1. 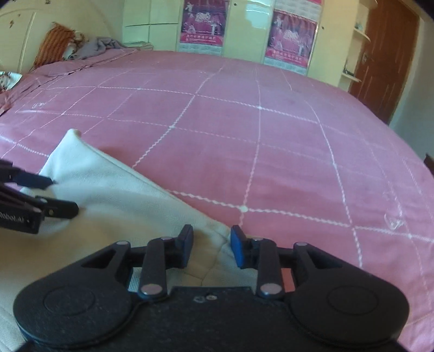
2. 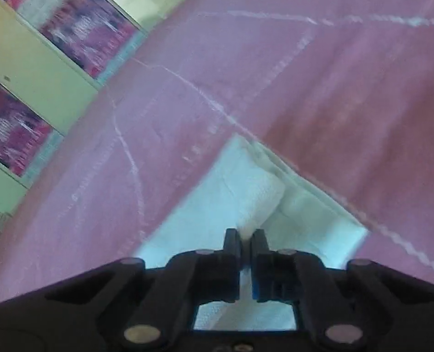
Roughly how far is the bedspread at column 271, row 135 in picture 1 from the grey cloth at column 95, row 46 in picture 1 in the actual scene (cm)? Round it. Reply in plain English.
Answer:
About 127 centimetres, straight-line.
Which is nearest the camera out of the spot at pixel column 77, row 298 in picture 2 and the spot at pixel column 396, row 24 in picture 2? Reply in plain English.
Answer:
The spot at pixel column 77, row 298 in picture 2, I think.
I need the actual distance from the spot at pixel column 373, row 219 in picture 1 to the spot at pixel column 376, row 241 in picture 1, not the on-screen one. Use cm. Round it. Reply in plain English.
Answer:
Straight line: 4 centimetres.
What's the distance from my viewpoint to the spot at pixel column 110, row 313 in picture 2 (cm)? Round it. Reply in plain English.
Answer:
Somewhere near 7 centimetres.
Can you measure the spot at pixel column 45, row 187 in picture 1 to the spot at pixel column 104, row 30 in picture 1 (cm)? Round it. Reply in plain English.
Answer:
Roughly 177 centimetres in a straight line.
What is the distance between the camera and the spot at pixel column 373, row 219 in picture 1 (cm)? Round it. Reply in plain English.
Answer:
About 23 centimetres.
